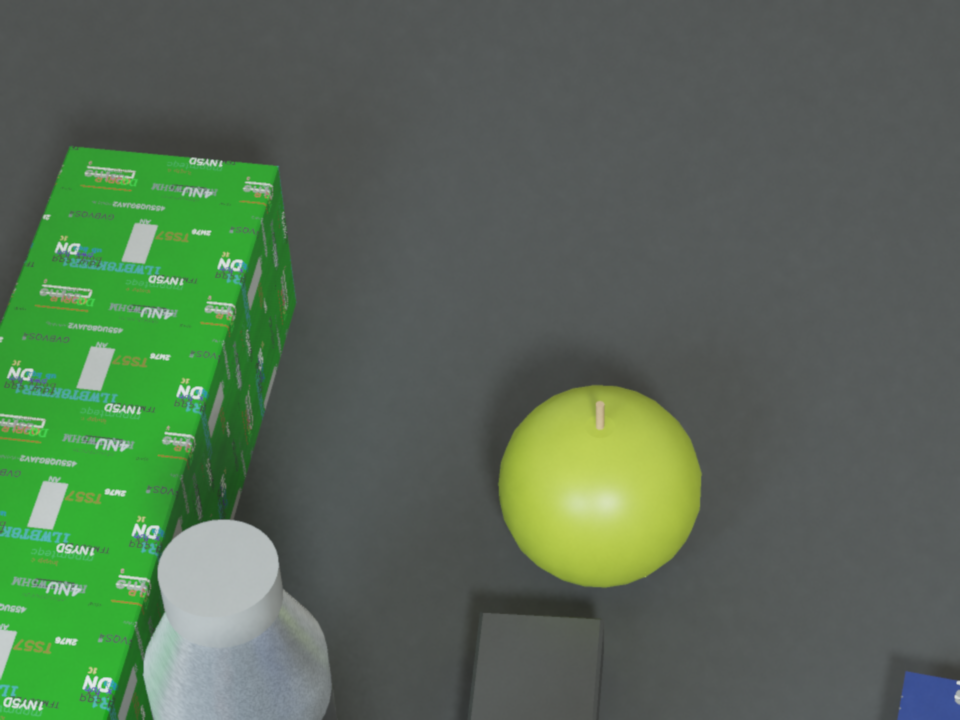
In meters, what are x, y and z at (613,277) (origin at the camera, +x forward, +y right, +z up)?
(0.878, 0.046, 0.028)

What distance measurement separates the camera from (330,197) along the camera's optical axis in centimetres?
90.9

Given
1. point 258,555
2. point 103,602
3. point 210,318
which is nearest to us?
point 258,555

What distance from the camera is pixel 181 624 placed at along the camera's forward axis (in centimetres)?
63.5

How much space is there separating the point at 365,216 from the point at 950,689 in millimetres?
277

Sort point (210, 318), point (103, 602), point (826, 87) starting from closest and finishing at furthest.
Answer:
1. point (103, 602)
2. point (210, 318)
3. point (826, 87)

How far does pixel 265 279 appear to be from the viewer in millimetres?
824

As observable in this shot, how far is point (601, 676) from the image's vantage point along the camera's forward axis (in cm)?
76.6

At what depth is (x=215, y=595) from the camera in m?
0.63

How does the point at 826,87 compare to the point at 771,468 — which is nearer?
the point at 771,468

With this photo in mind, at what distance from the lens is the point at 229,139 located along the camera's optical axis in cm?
93.0

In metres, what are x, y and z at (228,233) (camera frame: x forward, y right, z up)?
(0.806, -0.079, 0.040)

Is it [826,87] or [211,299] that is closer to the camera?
[211,299]

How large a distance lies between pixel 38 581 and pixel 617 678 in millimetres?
176

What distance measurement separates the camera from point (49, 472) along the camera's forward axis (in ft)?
2.44

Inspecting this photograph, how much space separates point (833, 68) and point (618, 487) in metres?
0.26

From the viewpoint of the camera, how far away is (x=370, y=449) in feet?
2.73

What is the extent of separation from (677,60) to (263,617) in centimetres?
38.0

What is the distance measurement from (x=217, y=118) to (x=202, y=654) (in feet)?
1.11

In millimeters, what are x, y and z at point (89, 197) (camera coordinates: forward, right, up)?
(818, -124, 52)

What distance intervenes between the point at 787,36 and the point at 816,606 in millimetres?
260

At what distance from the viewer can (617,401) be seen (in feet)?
2.52
